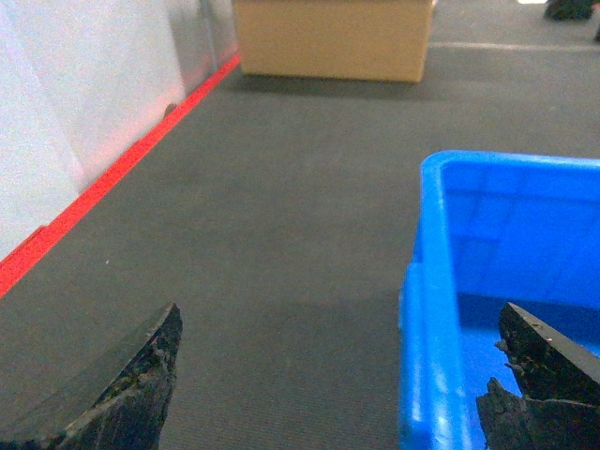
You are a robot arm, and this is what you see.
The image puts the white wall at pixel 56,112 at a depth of 56.9cm.
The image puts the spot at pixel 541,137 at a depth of 70.4cm.
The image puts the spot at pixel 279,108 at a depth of 84.0cm.
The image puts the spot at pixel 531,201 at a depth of 30.5cm.
